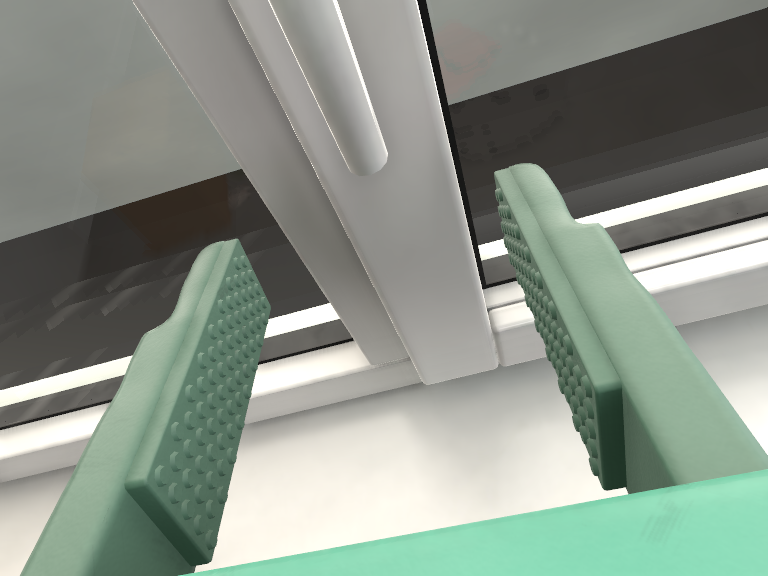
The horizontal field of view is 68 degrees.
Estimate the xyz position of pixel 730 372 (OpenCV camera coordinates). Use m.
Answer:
(0.265, 0.065, 0.436)

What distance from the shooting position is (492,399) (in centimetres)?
47.4

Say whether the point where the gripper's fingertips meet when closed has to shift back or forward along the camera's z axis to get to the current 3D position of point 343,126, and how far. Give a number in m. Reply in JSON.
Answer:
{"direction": "forward", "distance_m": 0.032}

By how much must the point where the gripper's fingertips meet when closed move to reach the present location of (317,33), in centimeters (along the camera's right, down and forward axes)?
(-1.5, -5.2, 0.4)

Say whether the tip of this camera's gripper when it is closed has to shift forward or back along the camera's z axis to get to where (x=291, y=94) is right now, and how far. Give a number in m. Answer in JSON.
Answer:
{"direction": "forward", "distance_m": 0.076}

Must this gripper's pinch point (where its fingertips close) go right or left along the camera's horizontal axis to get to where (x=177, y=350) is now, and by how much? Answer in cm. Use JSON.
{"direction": "left", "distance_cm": 3.5}

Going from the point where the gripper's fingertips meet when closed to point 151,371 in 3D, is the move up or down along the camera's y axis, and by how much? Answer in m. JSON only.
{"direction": "down", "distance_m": 0.030}

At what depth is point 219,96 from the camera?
0.243 m

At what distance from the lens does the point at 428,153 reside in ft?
0.838

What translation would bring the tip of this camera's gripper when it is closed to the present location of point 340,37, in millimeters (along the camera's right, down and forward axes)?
(-9, -53, 10)

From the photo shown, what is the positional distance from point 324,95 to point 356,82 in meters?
0.010

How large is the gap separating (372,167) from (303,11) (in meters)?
0.060

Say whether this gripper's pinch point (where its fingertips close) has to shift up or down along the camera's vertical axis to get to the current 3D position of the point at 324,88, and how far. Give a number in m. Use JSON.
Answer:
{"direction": "up", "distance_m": 0.043}

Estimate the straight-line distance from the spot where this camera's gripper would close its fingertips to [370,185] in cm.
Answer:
12.6

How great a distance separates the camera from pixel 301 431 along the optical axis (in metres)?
0.504

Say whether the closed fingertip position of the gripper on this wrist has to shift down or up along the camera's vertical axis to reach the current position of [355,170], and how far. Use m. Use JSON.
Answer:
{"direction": "up", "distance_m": 0.025}

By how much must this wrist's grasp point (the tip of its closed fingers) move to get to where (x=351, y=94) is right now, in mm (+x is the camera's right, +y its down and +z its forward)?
(-7, -42, 23)

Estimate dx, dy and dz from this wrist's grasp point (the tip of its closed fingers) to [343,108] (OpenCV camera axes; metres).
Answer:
(-0.010, -0.039, 0.026)

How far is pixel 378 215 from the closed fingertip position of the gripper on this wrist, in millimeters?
140
